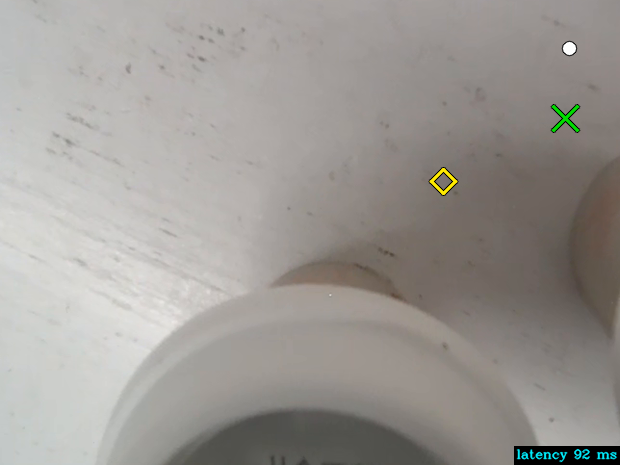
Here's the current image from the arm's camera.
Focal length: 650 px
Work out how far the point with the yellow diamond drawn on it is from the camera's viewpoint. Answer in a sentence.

The camera is 15.6 cm from the point with the yellow diamond drawn on it.

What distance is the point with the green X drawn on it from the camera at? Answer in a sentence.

The depth is 15.2 cm.

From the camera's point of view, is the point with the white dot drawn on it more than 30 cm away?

no

